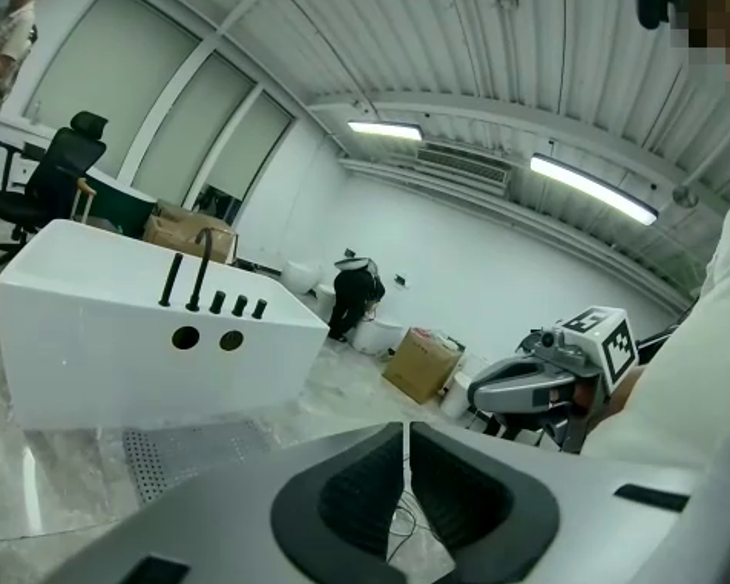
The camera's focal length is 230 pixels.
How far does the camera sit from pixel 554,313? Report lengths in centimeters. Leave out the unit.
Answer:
229.8
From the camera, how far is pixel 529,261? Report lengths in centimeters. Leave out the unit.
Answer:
256.3
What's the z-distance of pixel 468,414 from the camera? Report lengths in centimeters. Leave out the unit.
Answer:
218.1
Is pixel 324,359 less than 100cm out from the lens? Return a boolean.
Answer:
false
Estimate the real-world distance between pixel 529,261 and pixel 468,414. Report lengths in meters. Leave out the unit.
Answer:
2.117
